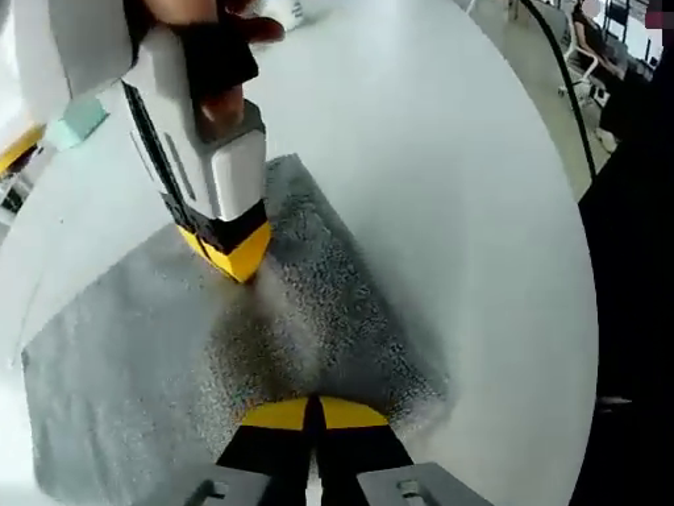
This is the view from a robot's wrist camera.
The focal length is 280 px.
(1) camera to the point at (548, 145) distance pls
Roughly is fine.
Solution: 18 cm
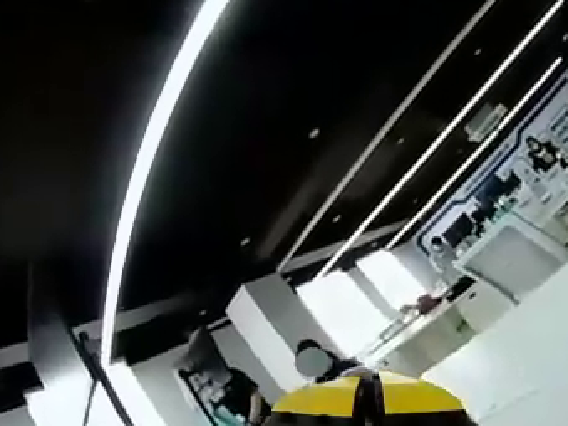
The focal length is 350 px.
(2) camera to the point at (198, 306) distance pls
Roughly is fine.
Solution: 476 cm
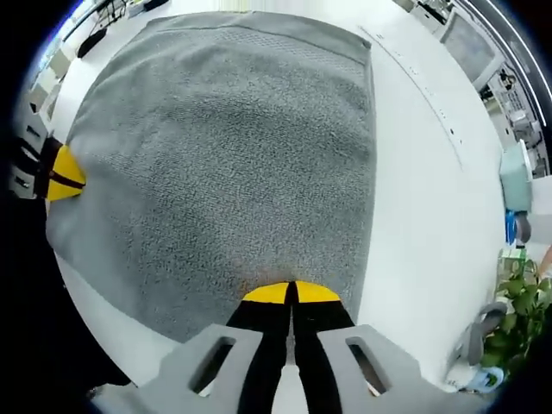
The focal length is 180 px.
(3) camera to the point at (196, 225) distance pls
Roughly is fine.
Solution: 11 cm
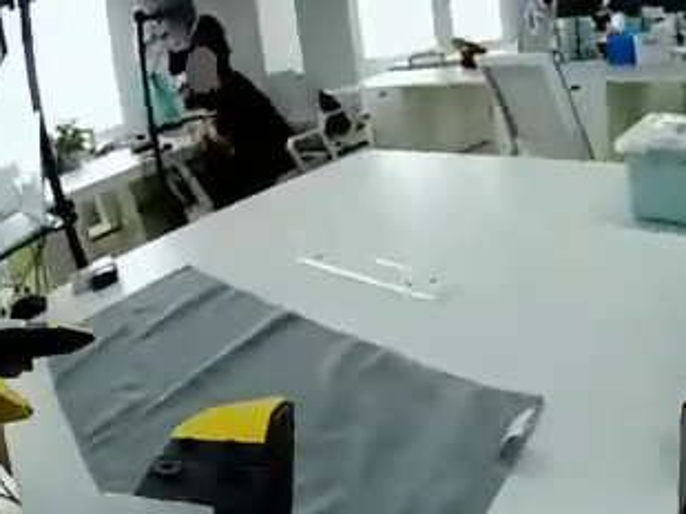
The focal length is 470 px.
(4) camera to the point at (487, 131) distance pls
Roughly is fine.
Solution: 430 cm
